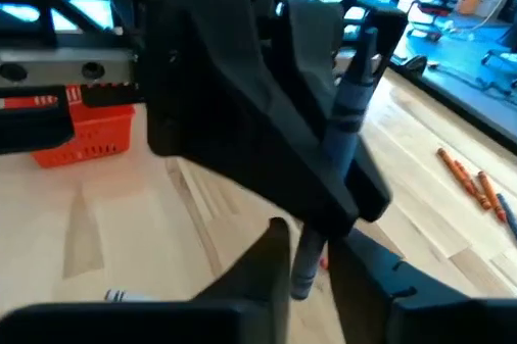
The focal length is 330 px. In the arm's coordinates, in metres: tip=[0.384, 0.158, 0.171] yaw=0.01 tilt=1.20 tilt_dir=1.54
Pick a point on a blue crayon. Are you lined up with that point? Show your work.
Blue crayon: pixel (512, 220)
Going straight down, the gripper lands at: (313, 231)
Offset right in the picture: about 0.295 m
Offset up in the picture: about 0.196 m
Picture right, in the arm's axes = (cos(yaw), sin(yaw)) = (cos(0.01), sin(0.01)) = (1.000, 0.010)
Picture up, in the arm's axes = (-sin(yaw), cos(yaw)) = (-0.010, 1.000)
Move = offset right * picture right + offset up * picture up = 0.295 * (1.000, 0.010) + 0.196 * (-0.010, 1.000) = (0.293, 0.199) m
New position = tip + move = (0.384, 0.158) + (0.293, 0.199) = (0.677, 0.357) m
Distance to move = sqrt(0.293^2 + 0.199^2) = 0.354 m
Lined up (within 0.02 m)? 0.354 >= 0.02, so no
